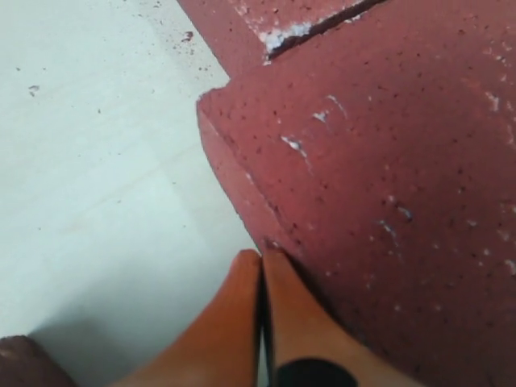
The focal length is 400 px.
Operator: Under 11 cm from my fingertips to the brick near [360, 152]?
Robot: yes
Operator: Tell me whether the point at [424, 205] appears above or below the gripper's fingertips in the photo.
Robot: above
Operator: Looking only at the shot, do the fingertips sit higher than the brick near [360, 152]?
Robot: no
